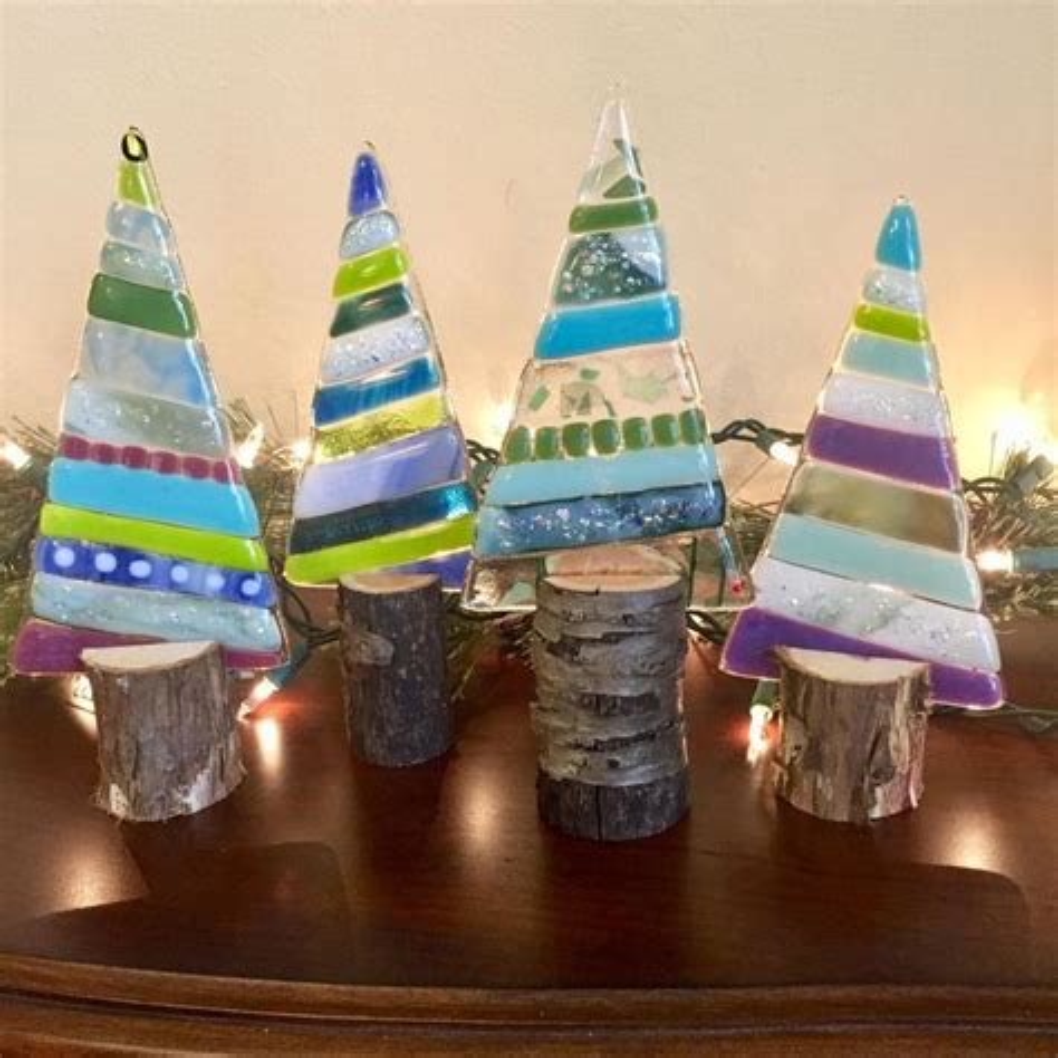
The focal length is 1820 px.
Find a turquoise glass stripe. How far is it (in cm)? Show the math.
Position in the image: (152, 612)
Opposite edges: (32, 594), (280, 632)
Span in the image = √((280 − 32)² + (632 − 594)²) = 251 px
Actual span ≈ 8.4 cm
Distance = focal length × actual span / span in the image = 1820 × 8.4 / 251 = 60.9 cm
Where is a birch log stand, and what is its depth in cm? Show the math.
Position in the image: (610, 704)
Opposite edges: (608, 576), (612, 840)
Span in the image = √((612 − 608)² + (840 − 576)²) = 264 px
Actual span ≈ 8.1 cm
Distance = focal length × actual span / span in the image = 1820 × 8.1 / 264 = 55.8 cm
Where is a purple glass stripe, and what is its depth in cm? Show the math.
Position in the image: (813, 637)
Opposite edges: (731, 632), (1001, 690)
Span in the image = √((1001 − 731)² + (690 − 632)²) = 276 px
Actual span ≈ 9.2 cm
Distance = focal length × actual span / span in the image = 1820 × 9.2 / 276 = 60.7 cm
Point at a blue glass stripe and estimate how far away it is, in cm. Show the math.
Position in the image: (597, 521)
Opposite edges: (476, 536), (724, 503)
Span in the image = √((724 − 476)² + (536 − 503)²) = 250 px
Actual span ≈ 8.0 cm
Distance = focal length × actual span / span in the image = 1820 × 8.0 / 250 = 58.2 cm
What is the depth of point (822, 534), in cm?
59.3
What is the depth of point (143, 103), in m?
0.78
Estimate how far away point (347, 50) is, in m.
0.76
